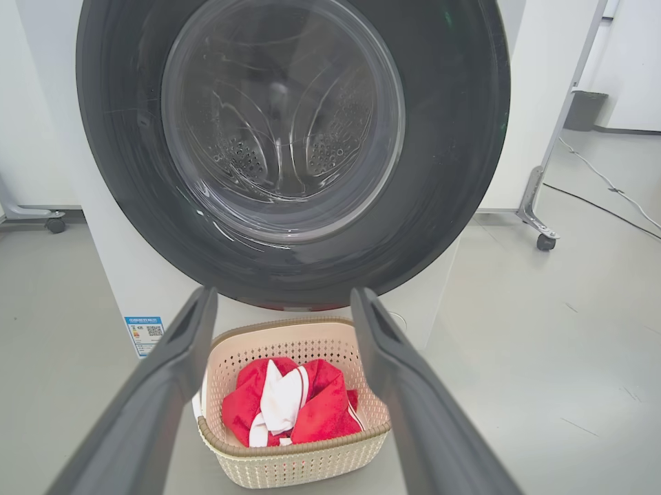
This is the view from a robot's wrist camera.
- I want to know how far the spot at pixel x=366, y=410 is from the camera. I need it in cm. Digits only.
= 55.9
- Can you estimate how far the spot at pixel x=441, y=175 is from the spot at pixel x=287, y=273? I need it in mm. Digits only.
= 238
